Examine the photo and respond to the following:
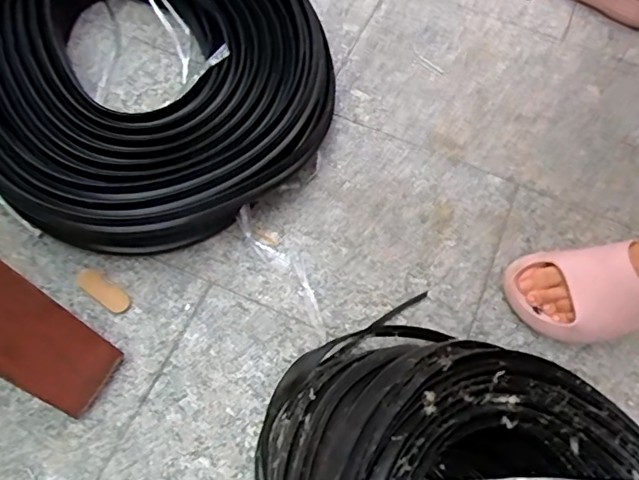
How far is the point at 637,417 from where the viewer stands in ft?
1.963

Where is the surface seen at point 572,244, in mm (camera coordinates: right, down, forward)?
(321, 5, 695)

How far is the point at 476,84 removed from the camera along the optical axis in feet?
2.667

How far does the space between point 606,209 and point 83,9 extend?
83.2cm

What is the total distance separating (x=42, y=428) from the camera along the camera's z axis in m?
0.573

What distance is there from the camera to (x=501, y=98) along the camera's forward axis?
80.7cm

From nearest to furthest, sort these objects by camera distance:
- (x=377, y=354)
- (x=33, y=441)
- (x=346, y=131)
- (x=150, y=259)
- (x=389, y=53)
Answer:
(x=377, y=354) → (x=33, y=441) → (x=150, y=259) → (x=346, y=131) → (x=389, y=53)

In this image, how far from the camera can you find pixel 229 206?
0.632 meters

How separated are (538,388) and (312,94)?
42.9 cm

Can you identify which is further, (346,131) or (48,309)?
(346,131)

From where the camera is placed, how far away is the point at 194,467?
0.559 m

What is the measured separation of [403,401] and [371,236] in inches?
11.02

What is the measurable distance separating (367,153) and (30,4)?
0.530m

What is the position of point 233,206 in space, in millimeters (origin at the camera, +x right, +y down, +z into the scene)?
(-100, -39, 634)

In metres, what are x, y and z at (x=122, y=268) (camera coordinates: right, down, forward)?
(-0.236, 0.034, 0.655)

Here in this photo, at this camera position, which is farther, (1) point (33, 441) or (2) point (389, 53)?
(2) point (389, 53)

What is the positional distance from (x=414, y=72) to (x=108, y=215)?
49.2cm

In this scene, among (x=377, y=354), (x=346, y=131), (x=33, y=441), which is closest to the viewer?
(x=377, y=354)

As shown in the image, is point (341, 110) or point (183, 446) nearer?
point (183, 446)

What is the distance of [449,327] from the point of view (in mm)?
635

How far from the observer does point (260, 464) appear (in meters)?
0.539

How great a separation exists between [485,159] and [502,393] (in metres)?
0.383

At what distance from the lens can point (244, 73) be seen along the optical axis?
71.3cm
